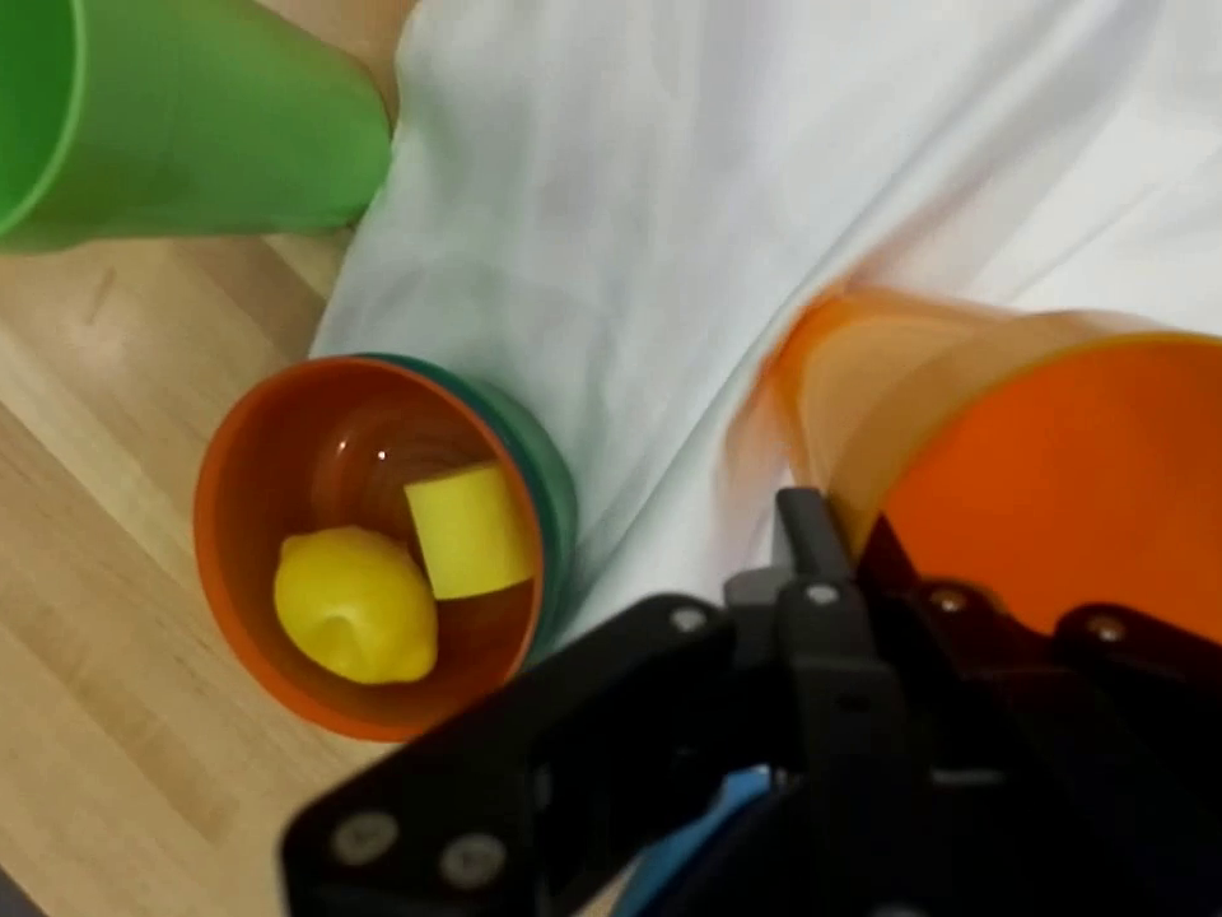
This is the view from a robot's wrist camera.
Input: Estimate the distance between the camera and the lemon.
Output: 0.292 m.
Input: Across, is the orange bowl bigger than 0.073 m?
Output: Yep.
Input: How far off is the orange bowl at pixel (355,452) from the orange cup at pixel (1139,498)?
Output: 0.253 m.
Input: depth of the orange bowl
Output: 0.334 m.
